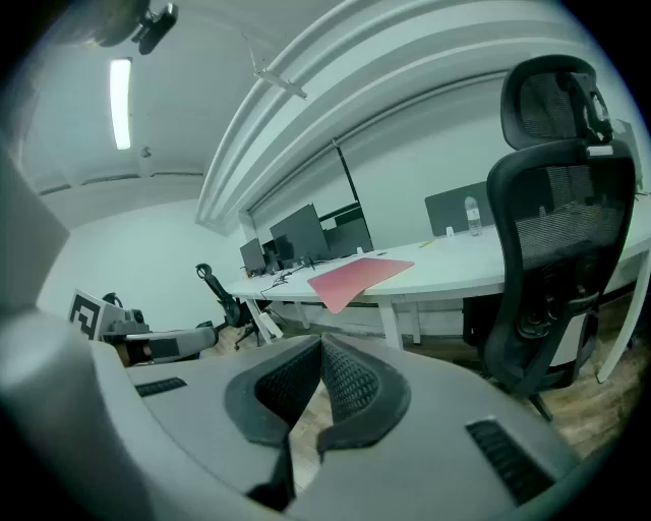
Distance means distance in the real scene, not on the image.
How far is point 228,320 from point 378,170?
214.4 cm

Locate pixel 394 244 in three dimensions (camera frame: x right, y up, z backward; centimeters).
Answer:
(57.4, 10.9, -120.7)

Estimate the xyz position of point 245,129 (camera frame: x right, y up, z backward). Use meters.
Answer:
(-0.857, 1.393, -1.275)

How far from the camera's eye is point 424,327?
105.0 centimetres

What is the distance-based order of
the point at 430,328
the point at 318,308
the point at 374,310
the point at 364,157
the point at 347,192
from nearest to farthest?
the point at 430,328 → the point at 364,157 → the point at 347,192 → the point at 374,310 → the point at 318,308

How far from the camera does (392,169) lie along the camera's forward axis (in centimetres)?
103.6

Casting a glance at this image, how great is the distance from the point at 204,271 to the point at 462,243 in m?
2.20

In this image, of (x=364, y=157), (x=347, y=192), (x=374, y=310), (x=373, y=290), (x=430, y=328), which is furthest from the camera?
(x=374, y=310)

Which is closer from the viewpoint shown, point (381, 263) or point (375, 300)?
point (375, 300)

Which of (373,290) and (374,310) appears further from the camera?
(374,310)

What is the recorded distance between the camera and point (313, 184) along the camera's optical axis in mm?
1501

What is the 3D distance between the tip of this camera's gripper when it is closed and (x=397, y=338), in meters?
0.56

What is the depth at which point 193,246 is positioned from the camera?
88.81 inches

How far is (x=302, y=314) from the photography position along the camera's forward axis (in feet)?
5.54

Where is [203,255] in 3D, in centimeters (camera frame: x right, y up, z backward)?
(-217.2, 3.6, -236.1)

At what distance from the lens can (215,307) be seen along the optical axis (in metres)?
2.32

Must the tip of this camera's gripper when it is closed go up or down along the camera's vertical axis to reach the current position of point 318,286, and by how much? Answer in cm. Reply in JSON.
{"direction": "down", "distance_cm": 7.9}

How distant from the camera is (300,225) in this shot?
1.16 metres

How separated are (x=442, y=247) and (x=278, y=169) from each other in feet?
5.26

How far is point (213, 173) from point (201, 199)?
0.66 metres

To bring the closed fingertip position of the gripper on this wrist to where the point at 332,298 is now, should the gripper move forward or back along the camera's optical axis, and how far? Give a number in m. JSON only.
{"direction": "forward", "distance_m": 0.447}

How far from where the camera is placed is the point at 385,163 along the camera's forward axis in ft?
3.45

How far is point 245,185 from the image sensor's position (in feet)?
6.14

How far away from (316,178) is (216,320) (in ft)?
9.08

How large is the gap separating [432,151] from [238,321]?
93.07 inches

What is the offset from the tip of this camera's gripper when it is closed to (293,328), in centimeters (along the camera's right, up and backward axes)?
(-38.1, -82.1, -169.3)

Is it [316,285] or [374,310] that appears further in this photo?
[374,310]
